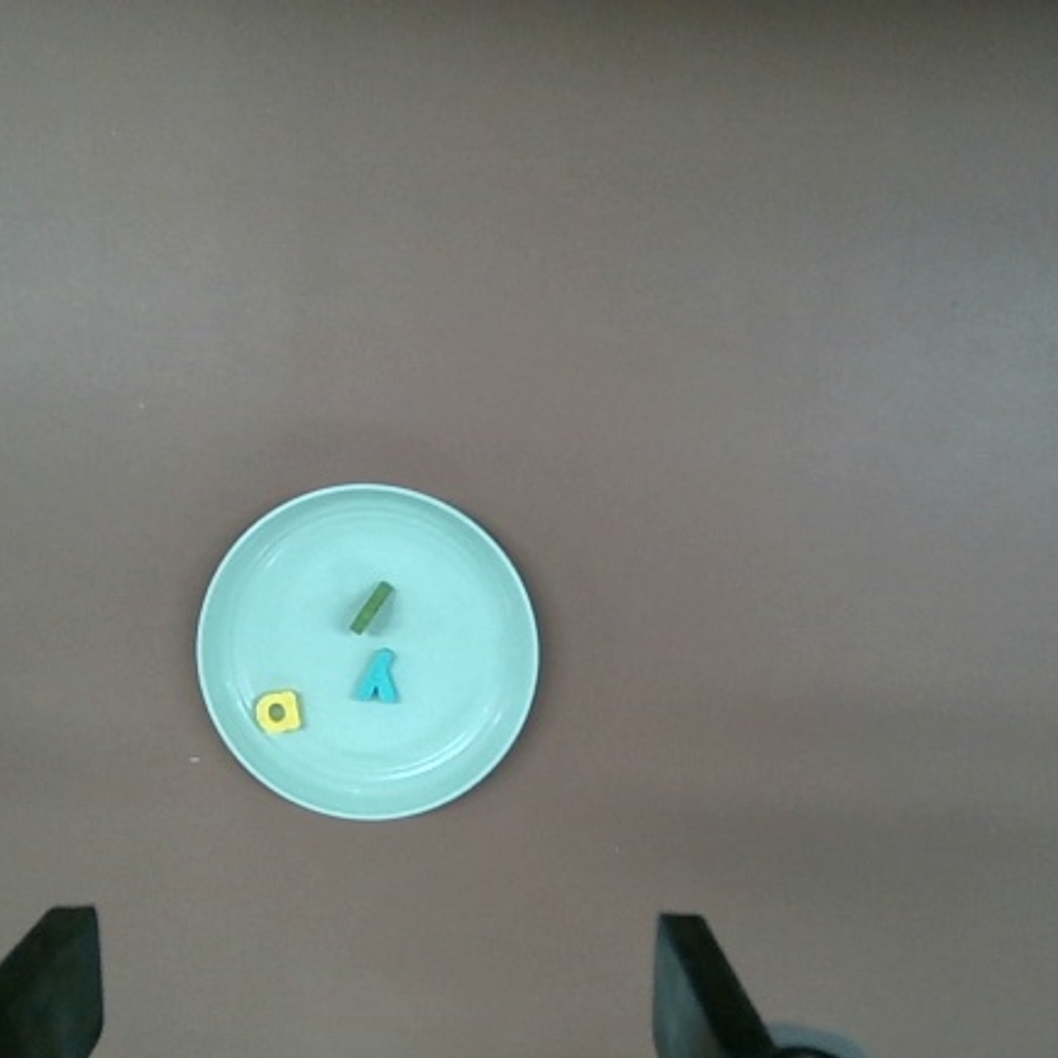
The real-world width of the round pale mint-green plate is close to 20 centimeters.
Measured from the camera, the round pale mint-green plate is 56 centimeters away.
